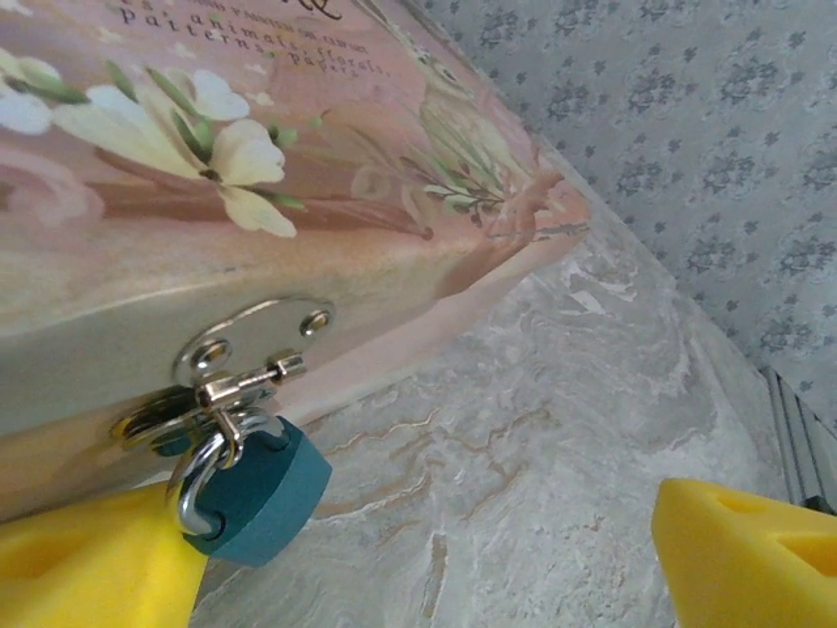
Moving the teal padlock at <255, 497> away from the photo's centre by pulling: which side is the puller on, left or right? Return JSON.
=> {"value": "left"}
Is the strip of image to the left of the teal padlock at <255, 497> wider than the strip to its right? Return JSON.
=> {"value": "no"}
With the gripper at the image centre, which of its sides is less likely to bump the hasp at <237, 373>, left or right? Return JSON.
=> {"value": "right"}
